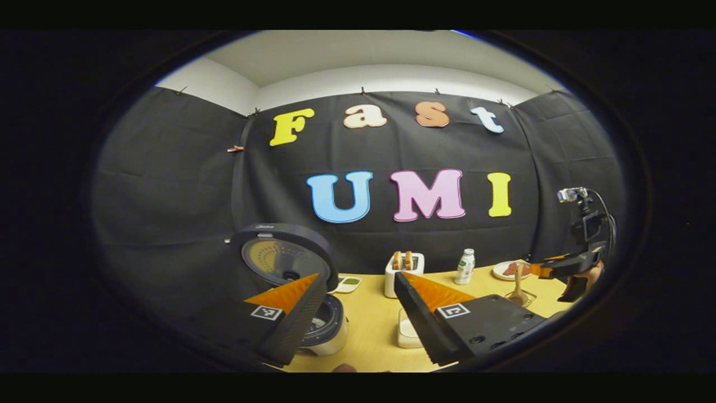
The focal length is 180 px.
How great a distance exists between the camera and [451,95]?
0.760m

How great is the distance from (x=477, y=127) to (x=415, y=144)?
0.403 m

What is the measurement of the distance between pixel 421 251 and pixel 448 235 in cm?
16.3

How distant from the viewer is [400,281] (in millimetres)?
127

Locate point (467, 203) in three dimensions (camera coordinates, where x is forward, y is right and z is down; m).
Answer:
(0.756, 0.538, -0.006)

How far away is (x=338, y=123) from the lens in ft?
2.920

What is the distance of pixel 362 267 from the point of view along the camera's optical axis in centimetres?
88.5

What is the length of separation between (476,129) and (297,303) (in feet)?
3.537

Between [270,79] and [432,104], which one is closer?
[432,104]

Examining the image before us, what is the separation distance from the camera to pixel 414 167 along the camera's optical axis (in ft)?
2.684

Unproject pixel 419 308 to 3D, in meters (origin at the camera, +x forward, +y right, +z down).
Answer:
(0.082, 0.036, 0.068)

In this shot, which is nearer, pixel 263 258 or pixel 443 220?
pixel 263 258

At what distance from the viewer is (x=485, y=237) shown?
2.399ft

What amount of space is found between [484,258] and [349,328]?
2.573 ft

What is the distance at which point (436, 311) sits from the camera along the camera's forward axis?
0.072 metres

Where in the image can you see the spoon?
(519, 285)

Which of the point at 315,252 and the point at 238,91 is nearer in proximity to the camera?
the point at 315,252

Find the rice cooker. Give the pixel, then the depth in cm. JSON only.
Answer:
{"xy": [329, 336], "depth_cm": 23.7}

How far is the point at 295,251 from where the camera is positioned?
1.087 feet
